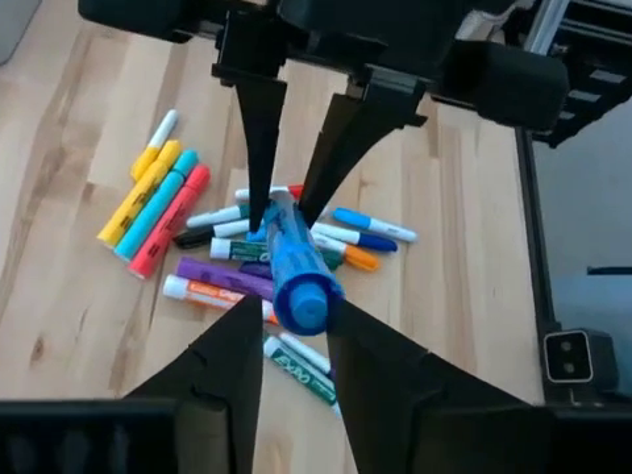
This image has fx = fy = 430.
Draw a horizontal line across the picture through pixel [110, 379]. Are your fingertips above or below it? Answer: Above.
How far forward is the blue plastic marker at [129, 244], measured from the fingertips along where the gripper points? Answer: 24.4 cm.
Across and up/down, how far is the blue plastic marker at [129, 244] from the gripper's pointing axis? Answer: Left by 11.8 cm, down by 7.1 cm.
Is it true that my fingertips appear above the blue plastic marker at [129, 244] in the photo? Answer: No.
